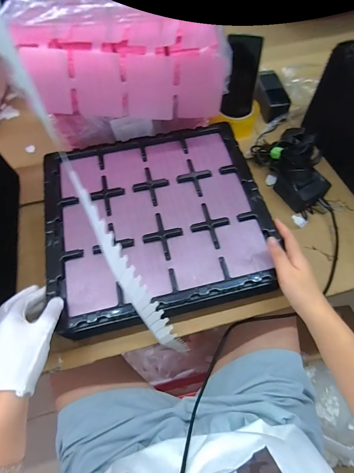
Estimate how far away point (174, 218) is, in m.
0.47
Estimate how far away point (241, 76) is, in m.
0.61
